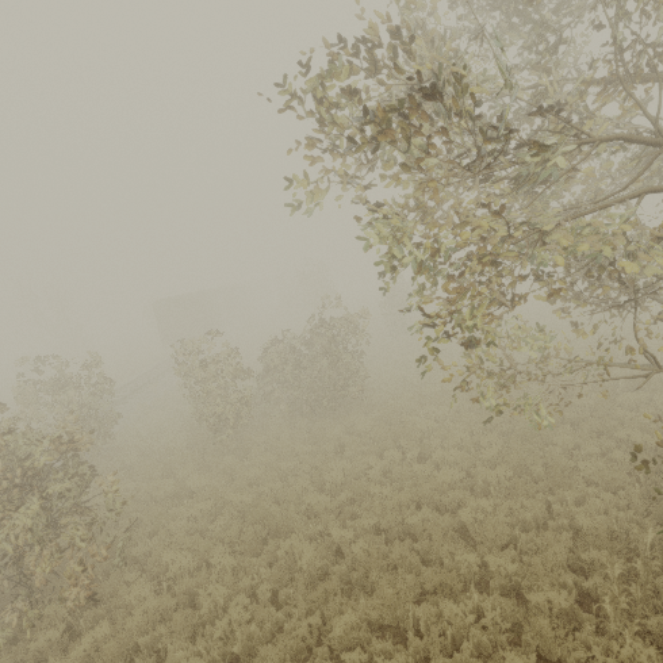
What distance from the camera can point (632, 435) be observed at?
10.3m

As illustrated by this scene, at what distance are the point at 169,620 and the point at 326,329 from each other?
10.2 metres

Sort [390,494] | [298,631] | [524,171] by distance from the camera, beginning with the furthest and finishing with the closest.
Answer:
[390,494] → [298,631] → [524,171]

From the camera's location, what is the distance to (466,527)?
929cm

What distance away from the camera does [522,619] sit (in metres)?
6.62

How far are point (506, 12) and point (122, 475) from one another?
16895mm

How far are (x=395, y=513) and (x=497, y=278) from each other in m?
6.20

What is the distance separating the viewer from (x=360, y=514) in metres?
10.3

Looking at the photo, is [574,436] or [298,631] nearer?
[298,631]

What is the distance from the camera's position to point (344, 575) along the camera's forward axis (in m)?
8.50

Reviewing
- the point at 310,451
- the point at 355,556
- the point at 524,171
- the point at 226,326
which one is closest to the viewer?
the point at 524,171

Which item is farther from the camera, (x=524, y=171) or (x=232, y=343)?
(x=232, y=343)

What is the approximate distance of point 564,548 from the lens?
24.8 ft

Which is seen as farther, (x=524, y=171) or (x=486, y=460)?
(x=486, y=460)

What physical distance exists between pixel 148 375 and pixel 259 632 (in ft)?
87.2

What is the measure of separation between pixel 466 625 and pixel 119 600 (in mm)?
6693

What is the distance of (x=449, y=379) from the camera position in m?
7.07

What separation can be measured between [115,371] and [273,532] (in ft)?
105

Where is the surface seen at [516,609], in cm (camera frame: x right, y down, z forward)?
(296, 444, 668)

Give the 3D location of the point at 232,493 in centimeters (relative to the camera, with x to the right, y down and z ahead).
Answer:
(-263, 436, 1187)

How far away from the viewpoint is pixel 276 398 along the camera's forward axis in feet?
61.1

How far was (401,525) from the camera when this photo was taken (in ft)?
30.9
